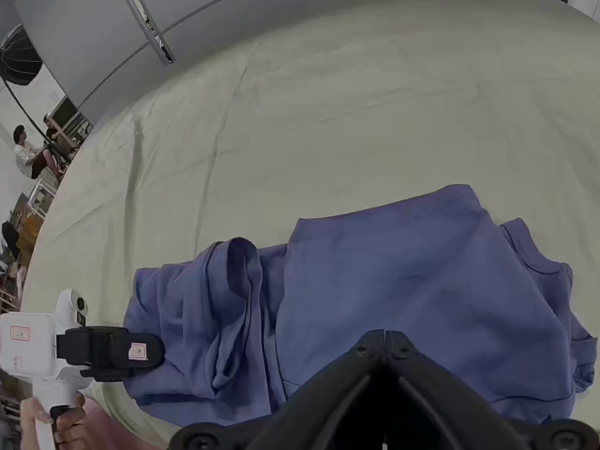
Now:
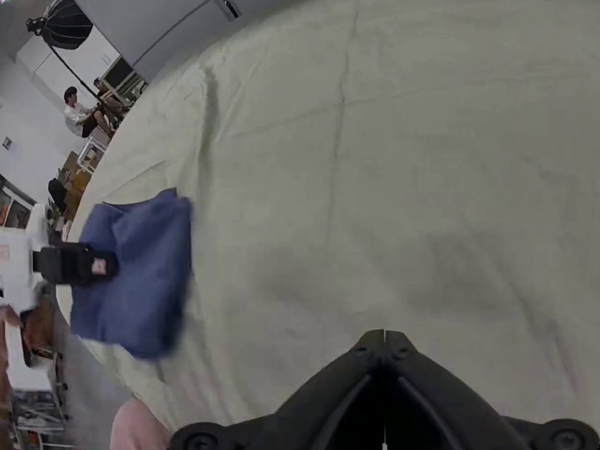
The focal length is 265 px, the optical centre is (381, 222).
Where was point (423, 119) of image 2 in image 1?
[260, 161]
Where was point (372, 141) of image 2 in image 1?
[227, 182]
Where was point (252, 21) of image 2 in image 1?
[176, 74]
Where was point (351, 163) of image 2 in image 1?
[213, 199]
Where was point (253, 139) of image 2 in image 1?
[161, 185]
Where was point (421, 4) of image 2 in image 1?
[294, 56]
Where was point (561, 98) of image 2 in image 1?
[367, 124]
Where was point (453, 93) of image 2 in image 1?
[285, 137]
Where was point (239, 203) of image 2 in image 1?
[150, 234]
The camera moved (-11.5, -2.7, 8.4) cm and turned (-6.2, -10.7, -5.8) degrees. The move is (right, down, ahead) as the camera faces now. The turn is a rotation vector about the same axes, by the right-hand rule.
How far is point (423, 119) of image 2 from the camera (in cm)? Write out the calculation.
Match in image 1: (260, 161)
Lens distortion: too large to triangulate
Estimated depth ≈ 21.8 cm
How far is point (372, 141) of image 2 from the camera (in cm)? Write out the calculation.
Match in image 1: (227, 182)
Lens distortion: too large to triangulate
Estimated depth ≈ 22.3 cm
